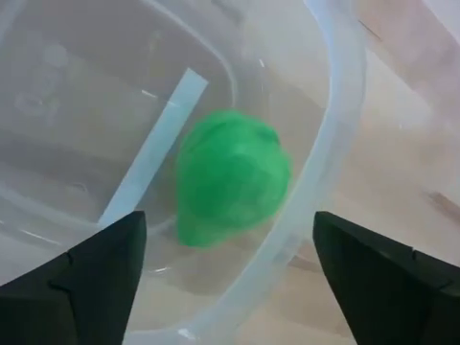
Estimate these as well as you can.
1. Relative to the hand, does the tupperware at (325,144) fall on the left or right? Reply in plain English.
Right.
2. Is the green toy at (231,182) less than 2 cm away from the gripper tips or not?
Nope
